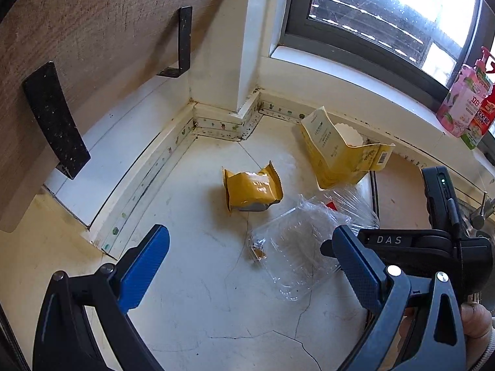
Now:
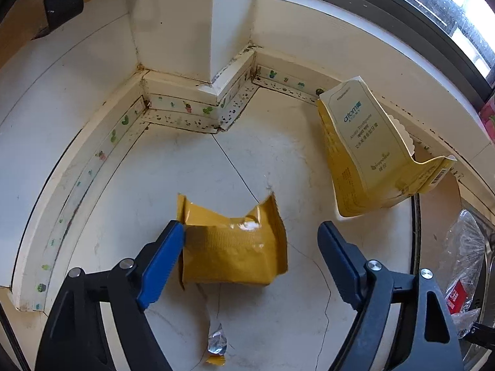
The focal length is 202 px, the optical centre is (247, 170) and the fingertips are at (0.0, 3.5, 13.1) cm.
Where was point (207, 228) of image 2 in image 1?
[241, 173]
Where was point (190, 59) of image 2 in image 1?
[224, 96]
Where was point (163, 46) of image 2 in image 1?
[209, 89]
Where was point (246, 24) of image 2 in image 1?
[254, 74]
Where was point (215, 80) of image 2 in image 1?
[239, 110]
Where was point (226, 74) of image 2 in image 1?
[245, 106]
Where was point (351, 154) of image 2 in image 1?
[320, 150]
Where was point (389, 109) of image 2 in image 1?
[350, 122]
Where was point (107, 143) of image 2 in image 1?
[174, 143]
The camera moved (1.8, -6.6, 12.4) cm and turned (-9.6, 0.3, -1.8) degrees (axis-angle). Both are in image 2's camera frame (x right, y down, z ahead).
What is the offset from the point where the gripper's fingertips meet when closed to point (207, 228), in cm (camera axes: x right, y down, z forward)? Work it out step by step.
In image 1: (241, 173)
Lens distortion: small
Corrected for the turn = (241, 173) rotated by (9.6, -0.3, 1.8) degrees = (240, 139)
Parallax in y = 139 − 228 = -89 px
Pixels from centre = 139 − 170 = -31 px
Depth = (focal length × move down − pixels from centre × move ahead) / parallax = (202 × (-6.6) − (-31) × 12.4) / (-89) = (-1333.2 − (-384.4)) / (-89) = -948.8 / (-89) = 10.7 cm
Right of the camera ≈ -2.2 cm
Down from the camera ≈ 3.2 cm
From the fingertips = (right, down, depth) − fingertips = (-2.2, 3.2, 10.7) − (0.0, 3.5, 13.1) = (-2.2, -0.3, -2.4) cm
Is that point where the fingertips would close? maybe
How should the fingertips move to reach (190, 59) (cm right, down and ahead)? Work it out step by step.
In image 1: (224, 96)
Lens distortion: too large to triangulate
Depth ≈ 14.8 cm
Right of the camera ≈ -4.9 cm
Down from the camera ≈ -9.4 cm
From the fingertips = (right, down, depth) − fingertips = (-4.9, -9.4, 14.8) − (0.0, 3.5, 13.1) = (-4.9, -12.9, 1.7) cm
Is that point where the fingertips would close? no
